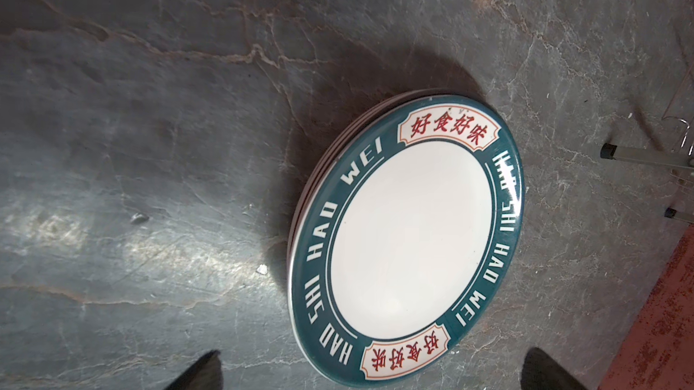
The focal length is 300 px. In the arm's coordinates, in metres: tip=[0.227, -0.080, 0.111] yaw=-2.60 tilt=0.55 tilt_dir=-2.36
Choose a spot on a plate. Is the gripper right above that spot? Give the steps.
Plate: pixel (404, 241)
Where the gripper would land: (302, 260)
Error right in the image ≈ 0.081 m
Error up in the image ≈ -0.024 m (as if seen from straight overhead; perspective puts the point's pixel above the landing spot)
Image right, in the arm's axes = (cos(yaw), sin(yaw)) = (cos(-2.60), sin(-2.60)) = (-0.857, -0.516)
Image up, in the arm's axes = (-sin(yaw), cos(yaw)) = (0.516, -0.857)
Move = error right * image right + error up * image up = 0.081 * (-0.857, -0.516) + (-0.024) * (0.516, -0.857) = (-0.082, -0.021) m
New position = tip + move = (0.227, -0.080) + (-0.082, -0.021) = (0.145, -0.101) m
Distance to move = sqrt((-0.082)^2 + (-0.021)^2) = 0.085 m
Lined up (within 0.02 m)? 0.085 >= 0.02, so no
